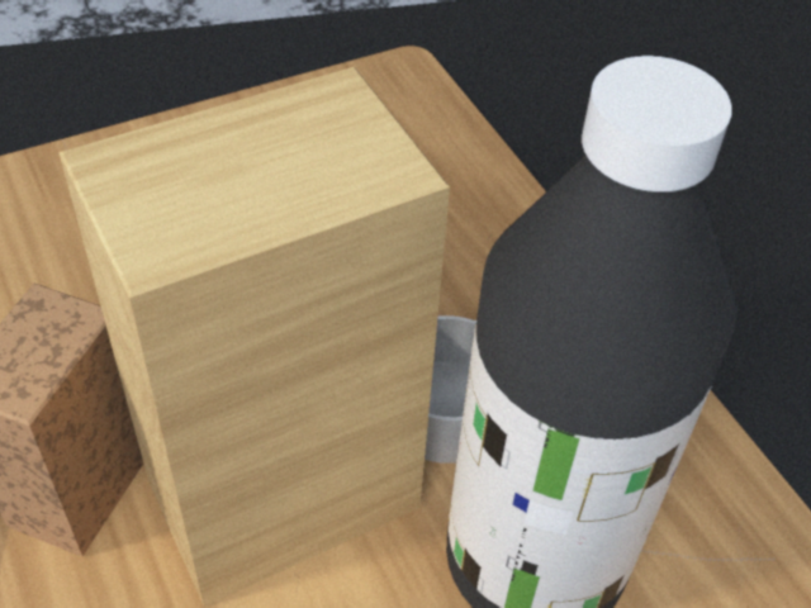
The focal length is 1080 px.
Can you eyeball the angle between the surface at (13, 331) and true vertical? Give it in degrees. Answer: ~90 deg
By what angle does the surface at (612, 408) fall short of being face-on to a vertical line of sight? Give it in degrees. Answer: ~90 deg
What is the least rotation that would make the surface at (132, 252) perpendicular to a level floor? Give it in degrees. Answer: ~90 deg
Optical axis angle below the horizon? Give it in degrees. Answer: ~50 deg
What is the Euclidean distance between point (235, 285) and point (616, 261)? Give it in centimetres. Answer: ~9 cm
